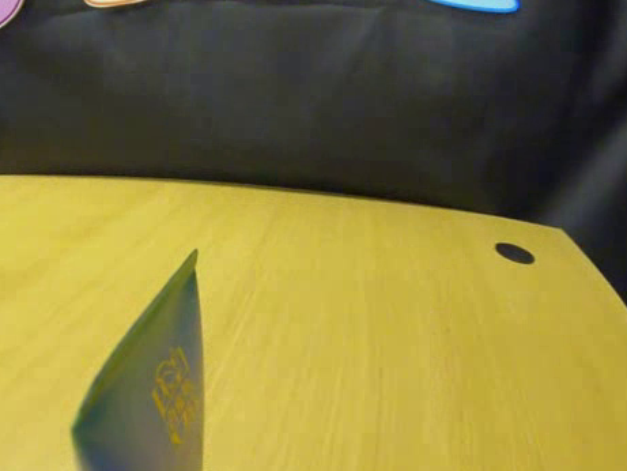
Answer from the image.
The bare table located at (405,376): less than 30 inches from camera? (yes/no)
Answer:
Yes
The pale green-and-white tube located at (147,430): less than 5 inches from camera? (yes/no)
Answer:
Yes
The surface at (498,388): less than 6 inches from camera? (yes/no)
Answer:
No
The surface at (460,296): less than 14 inches from camera? (yes/no)
Answer:
No
